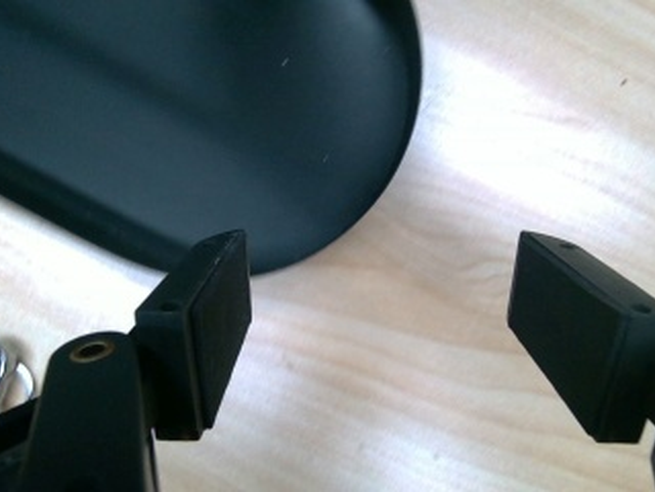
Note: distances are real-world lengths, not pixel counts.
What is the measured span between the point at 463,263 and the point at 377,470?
0.319 feet

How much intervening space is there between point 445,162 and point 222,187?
9.5 centimetres

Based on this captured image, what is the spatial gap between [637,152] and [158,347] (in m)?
0.204

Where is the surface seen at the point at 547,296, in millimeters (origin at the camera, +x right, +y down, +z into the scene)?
(43, 10, 86)

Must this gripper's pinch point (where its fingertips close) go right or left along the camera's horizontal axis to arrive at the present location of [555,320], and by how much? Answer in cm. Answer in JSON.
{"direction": "right", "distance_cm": 3.1}

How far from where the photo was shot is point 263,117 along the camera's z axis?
0.188m

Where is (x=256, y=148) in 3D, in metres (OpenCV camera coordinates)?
(-0.030, -0.041, 0.189)

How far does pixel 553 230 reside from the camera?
187 millimetres

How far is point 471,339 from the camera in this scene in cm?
18.9

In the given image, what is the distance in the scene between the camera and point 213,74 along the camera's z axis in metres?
0.188

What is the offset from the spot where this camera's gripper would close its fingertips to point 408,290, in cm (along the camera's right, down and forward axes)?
(2.2, 1.2, 7.8)

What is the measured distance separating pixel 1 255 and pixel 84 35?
100mm

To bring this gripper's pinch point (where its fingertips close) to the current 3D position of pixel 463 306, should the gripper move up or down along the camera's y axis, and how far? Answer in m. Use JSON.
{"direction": "down", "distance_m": 0.019}

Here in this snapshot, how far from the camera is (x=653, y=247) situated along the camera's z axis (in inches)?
7.30

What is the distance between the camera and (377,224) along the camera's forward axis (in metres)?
0.190

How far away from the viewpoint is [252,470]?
194mm

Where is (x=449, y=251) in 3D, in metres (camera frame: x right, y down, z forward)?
(0.052, 0.002, 0.189)

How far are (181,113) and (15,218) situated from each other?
3.36 inches

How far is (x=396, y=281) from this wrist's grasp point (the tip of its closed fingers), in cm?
8.0

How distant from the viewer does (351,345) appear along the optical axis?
0.191 metres

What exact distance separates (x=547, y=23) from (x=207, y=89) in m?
0.147

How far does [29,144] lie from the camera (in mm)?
193
